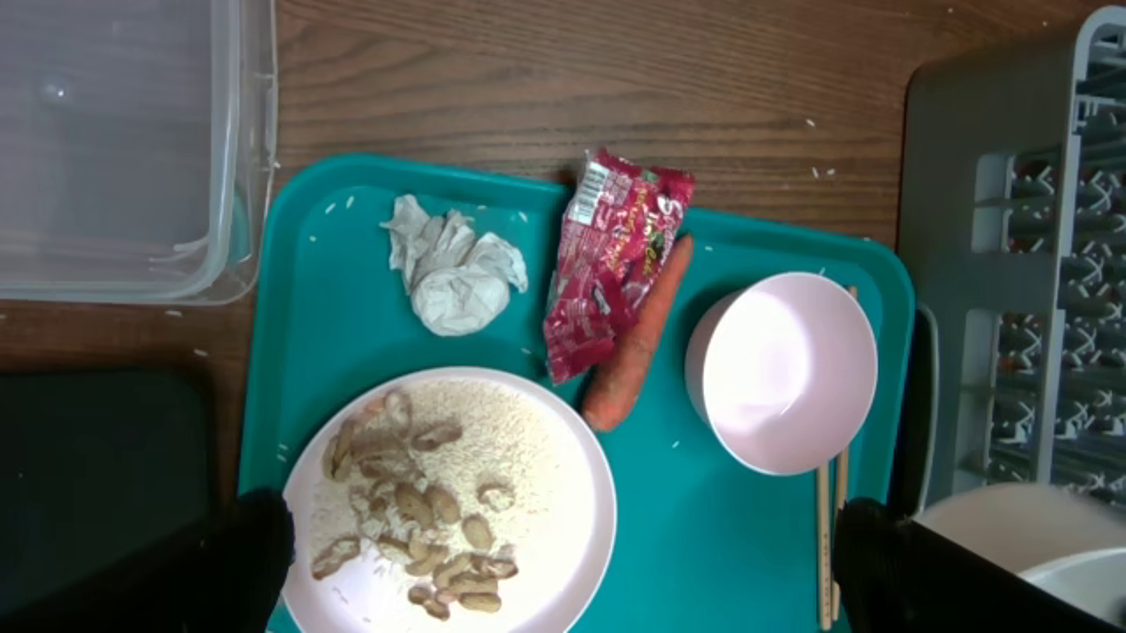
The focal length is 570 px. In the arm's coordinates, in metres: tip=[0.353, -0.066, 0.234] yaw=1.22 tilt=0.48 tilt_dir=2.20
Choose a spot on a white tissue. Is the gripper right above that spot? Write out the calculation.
White tissue: pixel (460, 269)
Where the gripper would land: (444, 350)
Error right in the image ≈ 0.006 m
Error up in the image ≈ 0.045 m
Image right, in the arm's axes = (cos(yaw), sin(yaw)) = (cos(1.22), sin(1.22)) = (0.344, 0.939)
Image up, in the arm's axes = (-sin(yaw), cos(yaw)) = (-0.939, 0.344)
Move = error right × image right + error up × image up = 0.006 × (0.344, 0.939) + 0.045 × (-0.939, 0.344) = (-0.040, 0.021) m
New position = tip + move = (0.353, -0.066) + (-0.040, 0.021) = (0.313, -0.045) m
Distance to move = √((-0.040)² + 0.021²) = 0.045 m
Lined up (within 0.02 m)? 0.045 ≥ 0.02, so no
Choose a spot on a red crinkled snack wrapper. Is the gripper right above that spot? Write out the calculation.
Red crinkled snack wrapper: pixel (627, 208)
Where the gripper would land: (444, 350)
Error right in the image ≈ 0.097 m
Error up in the image ≈ 0.080 m
Image right, in the arm's axes = (cos(yaw), sin(yaw)) = (cos(1.22), sin(1.22)) = (0.344, 0.939)
Image up, in the arm's axes = (-sin(yaw), cos(yaw)) = (-0.939, 0.344)
Move = error right × image right + error up × image up = 0.097 × (0.344, 0.939) + 0.080 × (-0.939, 0.344) = (-0.042, 0.119) m
New position = tip + move = (0.353, -0.066) + (-0.042, 0.119) = (0.311, 0.053) m
Distance to move = √((-0.042)² + 0.119²) = 0.126 m
Lined up (within 0.02 m)? 0.126 ≥ 0.02, so no
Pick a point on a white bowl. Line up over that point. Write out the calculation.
White bowl: pixel (780, 363)
Where the gripper would land: (444, 350)
Error right in the image ≈ 0.219 m
Error up in the image ≈ -0.014 m
Image right, in the arm's axes = (cos(yaw), sin(yaw)) = (cos(1.22), sin(1.22)) = (0.344, 0.939)
Image up, in the arm's axes = (-sin(yaw), cos(yaw)) = (-0.939, 0.344)
Move = error right × image right + error up × image up = 0.219 × (0.344, 0.939) + (-0.014) × (-0.939, 0.344) = (0.088, 0.201) m
New position = tip + move = (0.353, -0.066) + (0.088, 0.201) = (0.441, 0.135) m
Distance to move = √(0.088² + 0.201²) = 0.219 m
Lined up before moving (within 0.02 m)? 0.219 ≥ 0.02, so no
